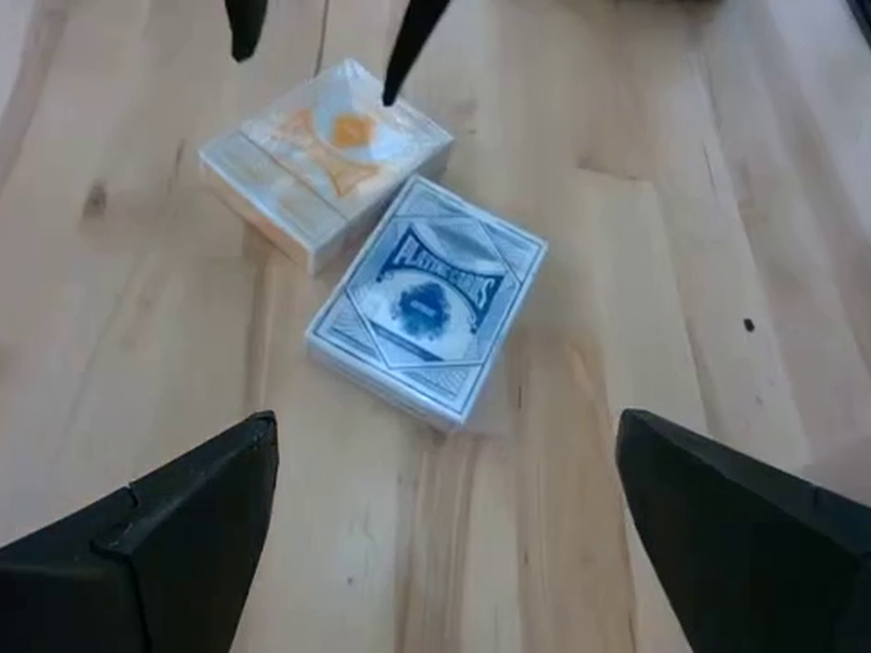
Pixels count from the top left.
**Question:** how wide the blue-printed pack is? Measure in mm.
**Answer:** About 64 mm

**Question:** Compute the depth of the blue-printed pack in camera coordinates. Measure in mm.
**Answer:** About 222 mm

